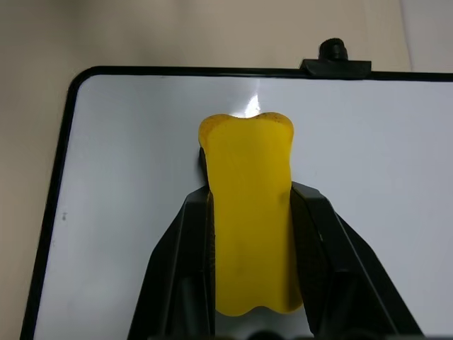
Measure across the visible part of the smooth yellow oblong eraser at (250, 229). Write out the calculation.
Actual span ~ 6.1 cm
Edge pixels: (245, 119), (254, 306)
Span in the image = sqrt((254 - 245)**2 + (306 - 119)**2) = 187 px
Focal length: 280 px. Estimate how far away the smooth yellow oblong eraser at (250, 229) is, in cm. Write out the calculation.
Depth = focal length * actual span / span in the image = 280 * 6.1 / 187 = 9.1 cm
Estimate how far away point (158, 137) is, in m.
0.11
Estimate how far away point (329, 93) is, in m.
0.13
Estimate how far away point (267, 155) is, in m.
0.10
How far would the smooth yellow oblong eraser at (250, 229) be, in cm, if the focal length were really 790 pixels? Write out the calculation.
Depth = focal length * actual span / span in the image = 790 * 6.1 / 187 = 25.8 cm
